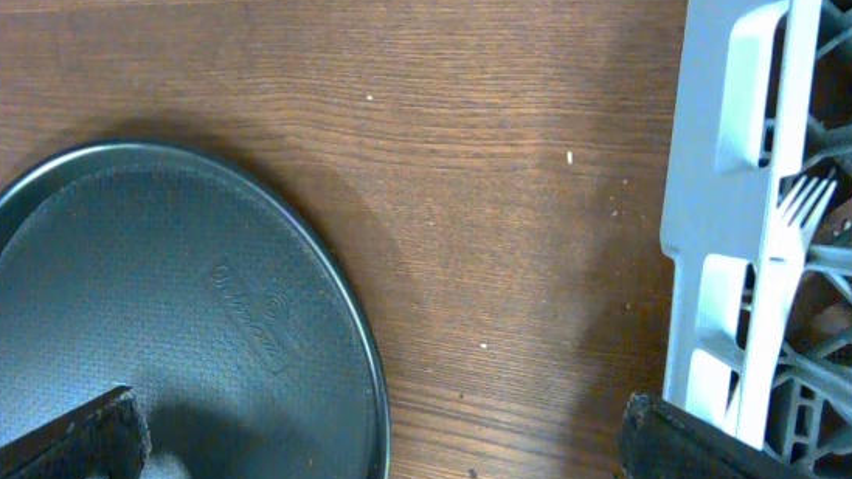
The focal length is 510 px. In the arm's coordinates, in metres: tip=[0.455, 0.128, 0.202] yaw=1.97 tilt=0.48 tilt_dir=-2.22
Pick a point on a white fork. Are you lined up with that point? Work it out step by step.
White fork: pixel (801, 208)
Spot straight below the gripper: (473, 287)
Gap right in the picture ≈ 0.155 m
Gap up in the picture ≈ 0.046 m
Picture right, in the arm's axes = (cos(yaw), sin(yaw)) = (cos(1.97), sin(1.97)) = (-0.389, 0.921)
Picture up, in the arm's axes = (-sin(yaw), cos(yaw)) = (-0.921, -0.389)
Move = gap right × picture right + gap up × picture up = 0.155 × (-0.389, 0.921) + 0.046 × (-0.921, -0.389) = (-0.103, 0.125) m
Target = tip + move = (0.455, 0.128) + (-0.103, 0.125) = (0.352, 0.253) m
Length of the move = √((-0.103)² + 0.125²) = 0.162 m
Lined up (within 0.02 m)? 0.162 ≥ 0.02, so no
